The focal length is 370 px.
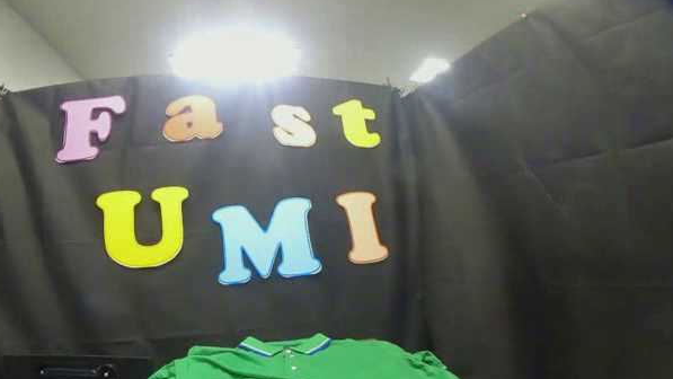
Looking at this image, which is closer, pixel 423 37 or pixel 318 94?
pixel 318 94

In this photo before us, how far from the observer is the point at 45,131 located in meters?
1.050

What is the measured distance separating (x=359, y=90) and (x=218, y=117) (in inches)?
25.56

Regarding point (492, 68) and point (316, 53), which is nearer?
point (492, 68)

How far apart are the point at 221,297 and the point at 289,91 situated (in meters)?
0.983

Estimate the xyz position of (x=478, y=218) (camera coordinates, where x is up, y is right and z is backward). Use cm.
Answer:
(-8.5, 49.8, -122.8)

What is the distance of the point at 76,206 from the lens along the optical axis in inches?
40.11

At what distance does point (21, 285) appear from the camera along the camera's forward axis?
0.807m

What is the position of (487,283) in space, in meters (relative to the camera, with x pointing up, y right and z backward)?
(-0.315, 0.514, -1.123)

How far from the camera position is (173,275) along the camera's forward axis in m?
1.089

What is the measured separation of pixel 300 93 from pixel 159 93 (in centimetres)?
56.8

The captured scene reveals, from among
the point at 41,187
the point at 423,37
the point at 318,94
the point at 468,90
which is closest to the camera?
the point at 41,187

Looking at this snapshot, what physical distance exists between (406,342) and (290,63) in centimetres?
276.0

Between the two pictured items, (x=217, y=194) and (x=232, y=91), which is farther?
(x=232, y=91)

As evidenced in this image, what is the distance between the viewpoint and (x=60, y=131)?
1.084 meters

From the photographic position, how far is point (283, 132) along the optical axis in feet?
4.632

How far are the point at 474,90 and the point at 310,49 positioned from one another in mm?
1984

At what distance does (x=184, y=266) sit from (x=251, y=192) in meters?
0.380

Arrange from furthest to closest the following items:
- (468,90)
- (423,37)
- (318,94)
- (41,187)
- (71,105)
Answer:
1. (423,37)
2. (318,94)
3. (468,90)
4. (71,105)
5. (41,187)

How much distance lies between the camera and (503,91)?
1.246 m

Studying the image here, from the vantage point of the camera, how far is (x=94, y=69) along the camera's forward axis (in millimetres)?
2593

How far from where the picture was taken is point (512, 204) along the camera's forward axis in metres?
1.140

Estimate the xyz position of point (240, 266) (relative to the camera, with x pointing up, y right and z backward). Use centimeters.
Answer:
(-29.1, -31.7, -117.3)
